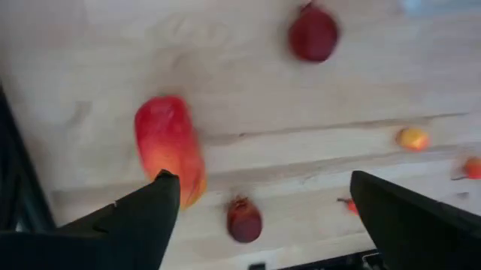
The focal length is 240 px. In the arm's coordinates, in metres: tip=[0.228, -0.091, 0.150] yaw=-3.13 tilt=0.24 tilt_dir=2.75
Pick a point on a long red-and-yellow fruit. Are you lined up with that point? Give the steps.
Long red-and-yellow fruit: pixel (167, 142)
Spot straight below the gripper: (217, 89)
Error right in the picture ≈ -0.052 m
Error up in the picture ≈ -0.032 m
Picture right, in the arm's axes = (cos(yaw), sin(yaw)) = (cos(-3.13), sin(-3.13)) = (-1.000, -0.012)
Picture up, in the arm's axes = (-sin(yaw), cos(yaw)) = (0.012, -1.000)
Move = error right * picture right + error up * picture up = -0.052 * (-1.000, -0.012) + (-0.032) * (0.012, -1.000) = (0.052, 0.033) m
Target = tip + move = (0.228, -0.091) + (0.052, 0.033) = (0.280, -0.058) m
Distance to move = sqrt(0.052^2 + 0.033^2) = 0.062 m
Lined up (within 0.02 m)? 0.062 >= 0.02, so no
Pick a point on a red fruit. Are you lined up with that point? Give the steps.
Red fruit: pixel (313, 31)
Spot straight below the gripper: (217, 89)
Error right in the picture ≈ 0.081 m
Error up in the picture ≈ 0.057 m
Picture right, in the arm's axes = (cos(yaw), sin(yaw)) = (cos(-3.13), sin(-3.13)) = (-1.000, -0.012)
Picture up, in the arm's axes = (-sin(yaw), cos(yaw)) = (0.012, -1.000)
Move = error right * picture right + error up * picture up = 0.081 * (-1.000, -0.012) + 0.057 * (0.012, -1.000) = (-0.080, -0.058) m
Target = tip + move = (0.228, -0.091) + (-0.080, -0.058) = (0.148, -0.149) m
Distance to move = sqrt((-0.080)^2 + (-0.058)^2) = 0.099 m
Lined up (within 0.02 m)? 0.099 >= 0.02, so no
